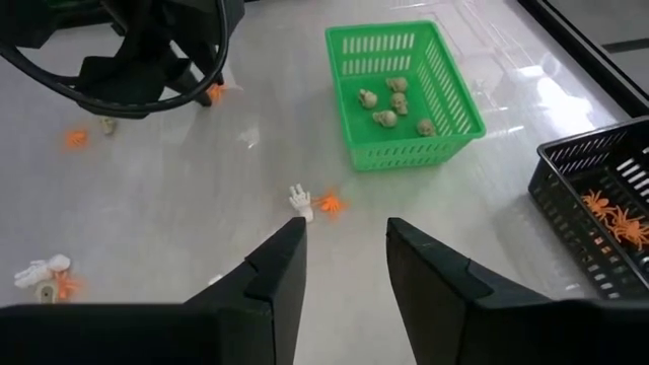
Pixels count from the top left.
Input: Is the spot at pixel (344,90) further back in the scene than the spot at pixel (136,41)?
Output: Yes.
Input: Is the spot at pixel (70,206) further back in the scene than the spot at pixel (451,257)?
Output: Yes.
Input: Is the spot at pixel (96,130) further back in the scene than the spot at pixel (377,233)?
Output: Yes.
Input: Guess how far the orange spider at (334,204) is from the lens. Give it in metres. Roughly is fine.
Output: 0.29 m.
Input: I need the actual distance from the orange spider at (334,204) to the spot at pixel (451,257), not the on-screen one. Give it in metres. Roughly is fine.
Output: 0.21 m.
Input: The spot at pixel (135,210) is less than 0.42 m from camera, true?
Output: Yes.
